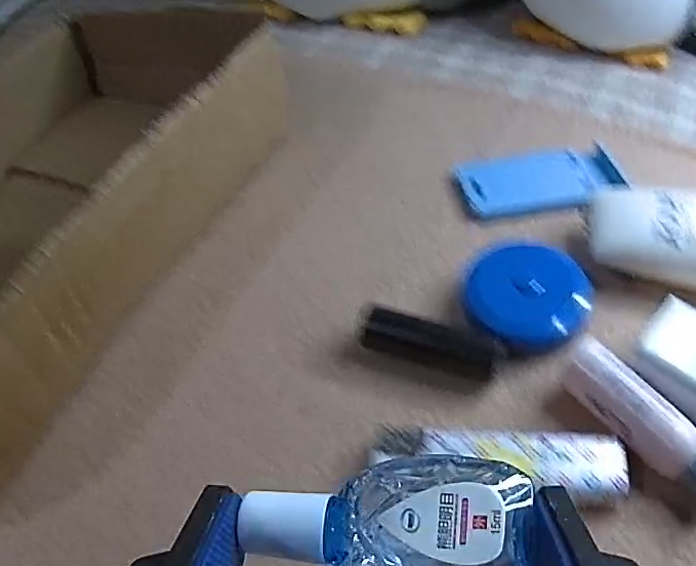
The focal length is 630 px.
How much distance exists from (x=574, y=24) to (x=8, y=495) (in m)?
0.396

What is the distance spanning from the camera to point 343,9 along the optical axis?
1.360ft

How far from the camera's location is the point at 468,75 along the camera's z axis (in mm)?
363

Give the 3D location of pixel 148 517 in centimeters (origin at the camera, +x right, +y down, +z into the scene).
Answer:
(-6.9, 7.8, 19.7)

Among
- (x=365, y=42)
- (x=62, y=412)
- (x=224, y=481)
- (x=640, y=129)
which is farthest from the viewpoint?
(x=365, y=42)

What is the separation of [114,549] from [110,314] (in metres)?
0.092

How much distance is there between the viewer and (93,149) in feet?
1.121

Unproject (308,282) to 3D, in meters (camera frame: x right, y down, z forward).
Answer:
(-0.016, 0.000, 0.261)

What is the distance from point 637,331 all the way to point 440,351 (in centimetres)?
8.0

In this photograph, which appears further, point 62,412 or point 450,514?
point 62,412

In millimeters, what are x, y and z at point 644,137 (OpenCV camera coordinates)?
(157, -80, 307)

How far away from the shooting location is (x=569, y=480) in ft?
0.588

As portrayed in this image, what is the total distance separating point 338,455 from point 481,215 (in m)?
0.125

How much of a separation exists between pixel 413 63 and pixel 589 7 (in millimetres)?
116

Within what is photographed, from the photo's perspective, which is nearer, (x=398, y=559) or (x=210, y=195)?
(x=398, y=559)

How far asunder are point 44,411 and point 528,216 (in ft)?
0.713

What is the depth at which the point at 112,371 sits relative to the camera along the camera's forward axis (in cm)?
24.1

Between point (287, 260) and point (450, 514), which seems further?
point (287, 260)

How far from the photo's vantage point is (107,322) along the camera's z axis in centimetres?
24.0

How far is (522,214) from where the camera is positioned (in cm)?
27.4

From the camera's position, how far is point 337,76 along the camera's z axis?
0.373 meters

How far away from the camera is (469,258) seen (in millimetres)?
260

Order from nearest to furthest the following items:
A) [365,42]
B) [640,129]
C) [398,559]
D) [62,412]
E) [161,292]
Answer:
[398,559]
[62,412]
[161,292]
[640,129]
[365,42]
